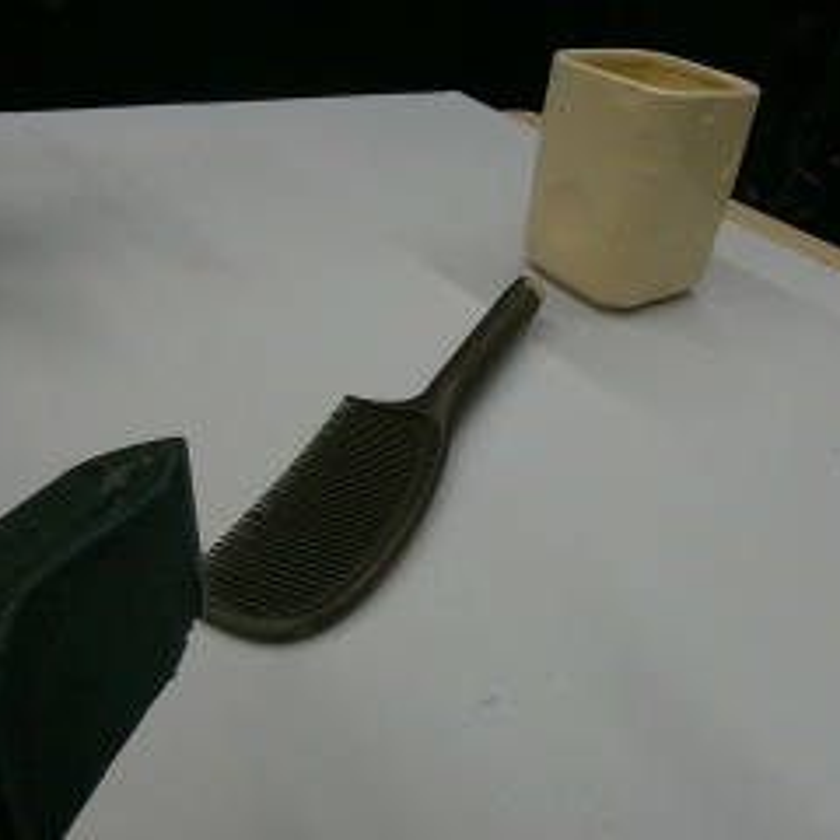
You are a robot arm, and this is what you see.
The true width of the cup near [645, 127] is 10 cm.
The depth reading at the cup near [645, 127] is 33 cm.
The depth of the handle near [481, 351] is 31 cm.
